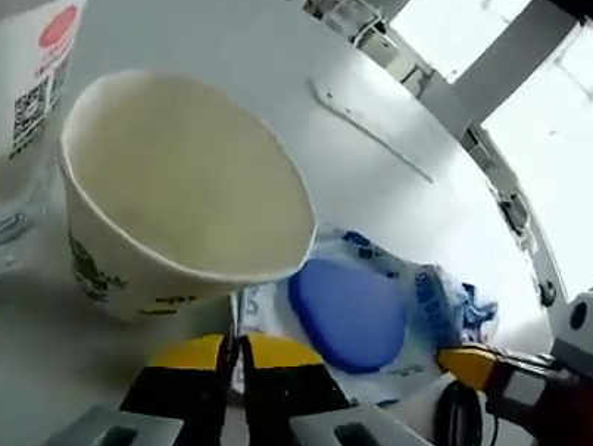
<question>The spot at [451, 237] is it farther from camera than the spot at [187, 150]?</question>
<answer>yes</answer>
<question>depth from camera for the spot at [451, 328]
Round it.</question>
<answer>22 cm</answer>
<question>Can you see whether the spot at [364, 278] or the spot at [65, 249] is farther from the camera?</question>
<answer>the spot at [364, 278]</answer>
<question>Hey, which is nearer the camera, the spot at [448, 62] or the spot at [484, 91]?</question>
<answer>the spot at [484, 91]</answer>
